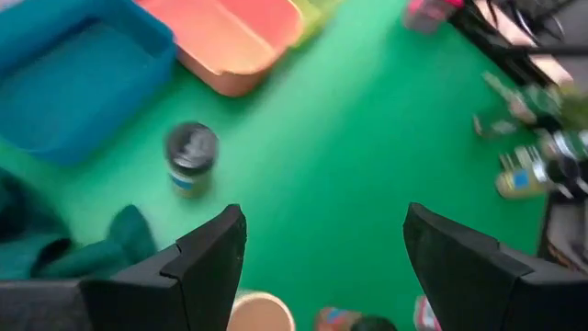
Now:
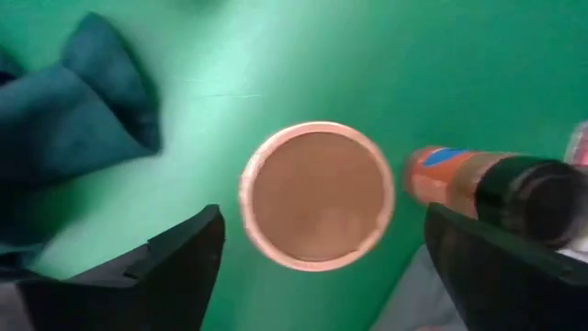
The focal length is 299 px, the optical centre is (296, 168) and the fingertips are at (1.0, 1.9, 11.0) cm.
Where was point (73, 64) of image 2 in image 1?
[117, 239]
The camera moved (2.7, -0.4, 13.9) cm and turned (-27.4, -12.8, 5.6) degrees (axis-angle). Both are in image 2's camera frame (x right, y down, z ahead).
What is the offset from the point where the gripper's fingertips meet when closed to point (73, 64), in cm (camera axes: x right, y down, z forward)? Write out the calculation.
Match in image 1: (117, 239)
Lens distortion: small
Corrected for the turn = (117, 239) rotated by (27.4, 12.8, -5.6) degrees = (200, 106)
Shift in x = 200 − 73 = 127 px
Pixels from centre = 200 − 296 = -96 px
Depth = (focal length × move right − pixels from centre × move ahead) ÷ shift = (299 × 2.7 − (-96) × 13.9) ÷ 127 = (807.3 − (-1334.4)) ÷ 127 = 2141.7 ÷ 127 = 16.9 cm
Right of the camera ≈ -12.8 cm
Down from the camera ≈ -5.9 cm
Offset = (right, down, depth) − fingertips = (-12.8, -5.9, 16.9) − (1.0, 1.9, 11.0) = (-13.8, -7.8, 5.9) cm
Between the fingers? no
